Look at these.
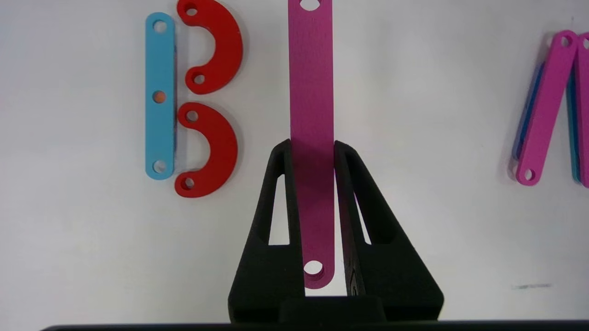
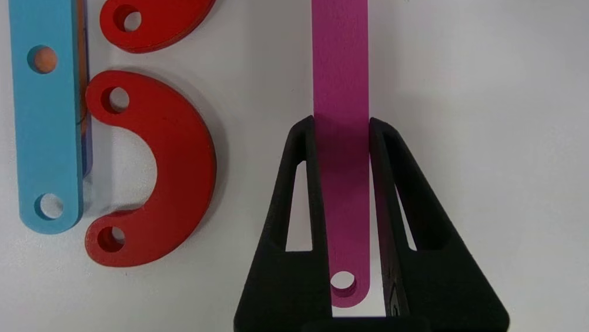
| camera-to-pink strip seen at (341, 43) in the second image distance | 4.6 inches |
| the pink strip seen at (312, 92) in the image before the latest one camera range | 5.1 inches |
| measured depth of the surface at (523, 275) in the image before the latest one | 9.9 inches |
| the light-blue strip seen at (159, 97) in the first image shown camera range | 8.5 inches |
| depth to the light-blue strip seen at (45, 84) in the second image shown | 5.1 inches |
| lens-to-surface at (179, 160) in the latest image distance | 5.5 inches |
